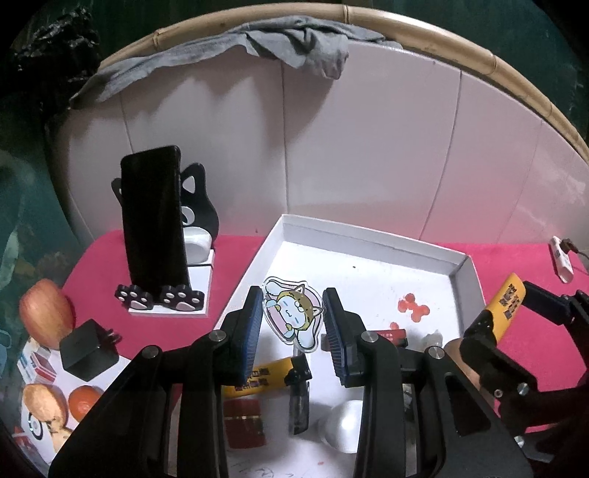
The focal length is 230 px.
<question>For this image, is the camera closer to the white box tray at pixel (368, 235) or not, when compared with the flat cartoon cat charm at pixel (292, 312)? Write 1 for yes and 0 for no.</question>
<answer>0</answer>
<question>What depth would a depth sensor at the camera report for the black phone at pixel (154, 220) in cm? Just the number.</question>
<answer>19.5</answer>
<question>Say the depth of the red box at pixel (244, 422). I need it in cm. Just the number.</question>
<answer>12.0</answer>
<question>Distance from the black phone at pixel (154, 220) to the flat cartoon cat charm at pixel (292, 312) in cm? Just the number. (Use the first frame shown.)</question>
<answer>16.8</answer>
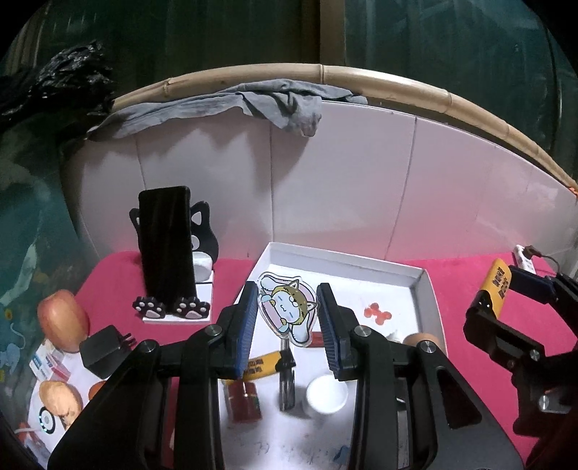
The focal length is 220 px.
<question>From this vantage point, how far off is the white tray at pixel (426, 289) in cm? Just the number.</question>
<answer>27.1</answer>
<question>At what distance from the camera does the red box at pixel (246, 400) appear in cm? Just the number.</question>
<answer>16.2</answer>
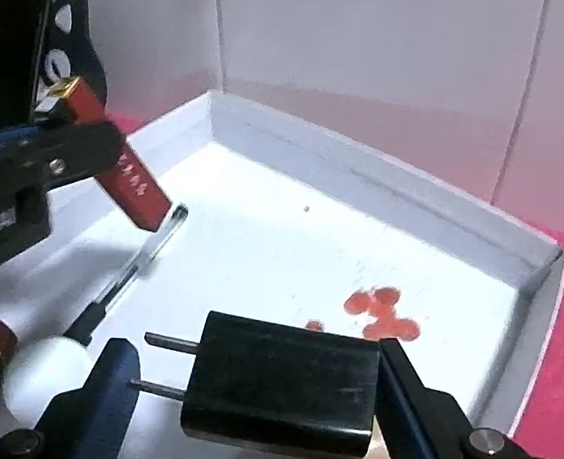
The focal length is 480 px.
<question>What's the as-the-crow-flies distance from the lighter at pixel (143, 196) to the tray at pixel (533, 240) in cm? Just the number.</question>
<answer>19.4</answer>
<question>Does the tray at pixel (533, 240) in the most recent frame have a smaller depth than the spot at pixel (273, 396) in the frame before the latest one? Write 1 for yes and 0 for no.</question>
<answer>0</answer>
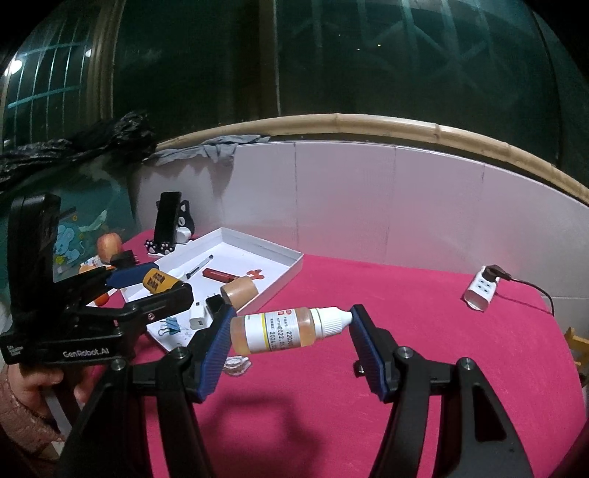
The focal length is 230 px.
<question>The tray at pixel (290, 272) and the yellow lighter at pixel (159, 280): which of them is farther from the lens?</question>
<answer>tray</answer>
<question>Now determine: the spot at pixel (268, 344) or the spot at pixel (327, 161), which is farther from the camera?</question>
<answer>spot at pixel (327, 161)</answer>
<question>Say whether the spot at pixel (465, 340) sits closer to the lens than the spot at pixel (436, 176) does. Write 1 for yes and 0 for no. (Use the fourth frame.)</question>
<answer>1</answer>
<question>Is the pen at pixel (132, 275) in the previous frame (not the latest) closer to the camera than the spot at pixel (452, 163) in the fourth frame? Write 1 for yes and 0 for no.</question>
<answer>1</answer>
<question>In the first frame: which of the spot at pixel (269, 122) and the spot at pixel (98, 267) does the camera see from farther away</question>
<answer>spot at pixel (98, 267)</answer>
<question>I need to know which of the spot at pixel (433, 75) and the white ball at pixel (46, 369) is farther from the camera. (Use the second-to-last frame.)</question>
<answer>spot at pixel (433, 75)</answer>
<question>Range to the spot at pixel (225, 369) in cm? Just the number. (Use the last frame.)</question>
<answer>25.6</answer>
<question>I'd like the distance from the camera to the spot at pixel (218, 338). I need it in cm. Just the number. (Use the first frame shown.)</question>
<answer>7.6</answer>
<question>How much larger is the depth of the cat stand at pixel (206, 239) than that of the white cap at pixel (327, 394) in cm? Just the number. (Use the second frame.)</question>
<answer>15.1</answer>
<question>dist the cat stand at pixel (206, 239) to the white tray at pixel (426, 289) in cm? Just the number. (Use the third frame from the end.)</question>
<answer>32.4</answer>
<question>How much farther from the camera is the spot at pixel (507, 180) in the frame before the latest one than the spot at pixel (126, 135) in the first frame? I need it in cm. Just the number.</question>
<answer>8.1</answer>
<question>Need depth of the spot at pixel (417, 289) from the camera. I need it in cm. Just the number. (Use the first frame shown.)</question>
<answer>23.7</answer>
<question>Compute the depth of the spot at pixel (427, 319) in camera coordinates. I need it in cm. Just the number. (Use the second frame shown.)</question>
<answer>24.4</answer>
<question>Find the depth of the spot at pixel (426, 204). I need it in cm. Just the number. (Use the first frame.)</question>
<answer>25.9</answer>
